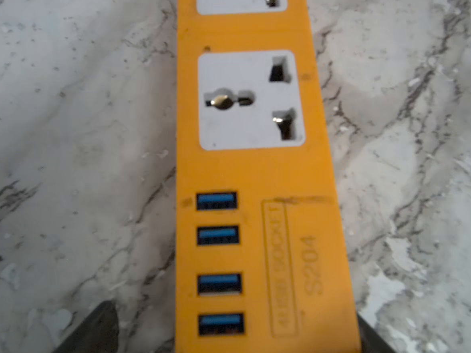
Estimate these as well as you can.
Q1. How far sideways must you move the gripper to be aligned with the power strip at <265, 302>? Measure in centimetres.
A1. right 1.2

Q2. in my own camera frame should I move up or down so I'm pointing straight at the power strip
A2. up

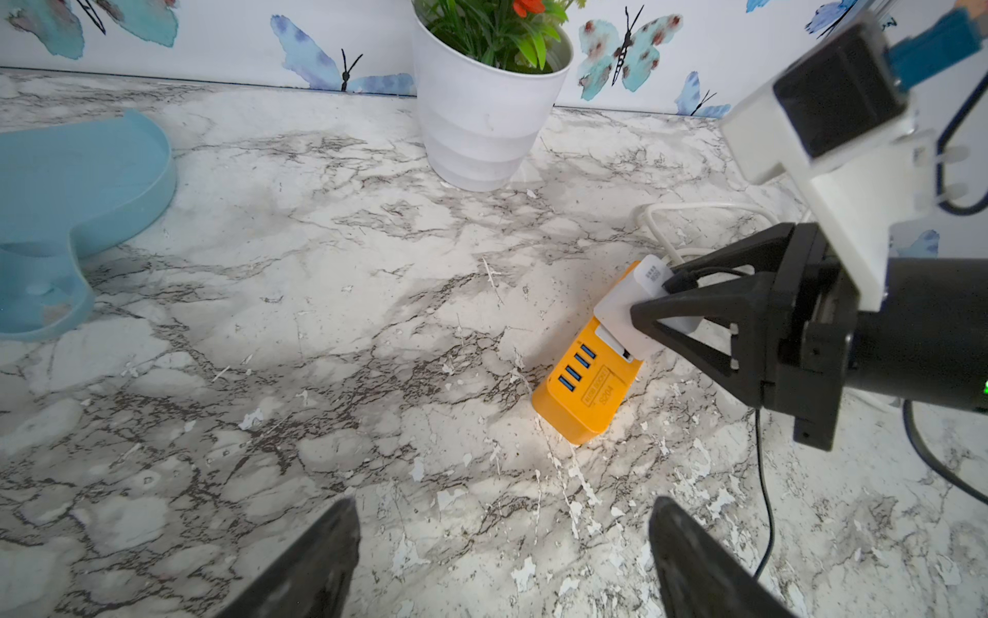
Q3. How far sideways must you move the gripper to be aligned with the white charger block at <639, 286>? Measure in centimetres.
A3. right 8.7

